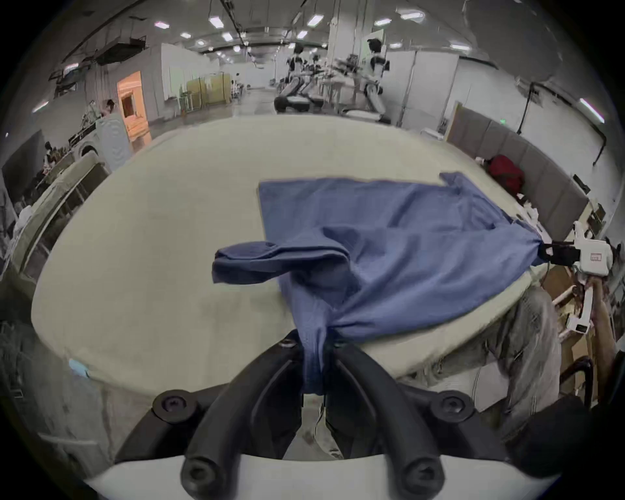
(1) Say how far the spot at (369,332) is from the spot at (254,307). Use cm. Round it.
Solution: 10cm.
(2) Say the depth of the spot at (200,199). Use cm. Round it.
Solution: 28cm.
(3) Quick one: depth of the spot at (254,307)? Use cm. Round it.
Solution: 16cm.
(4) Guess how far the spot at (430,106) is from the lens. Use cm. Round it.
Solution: 194cm.
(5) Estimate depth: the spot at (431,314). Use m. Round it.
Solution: 0.15m.
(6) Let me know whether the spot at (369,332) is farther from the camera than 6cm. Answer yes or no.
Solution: Yes.
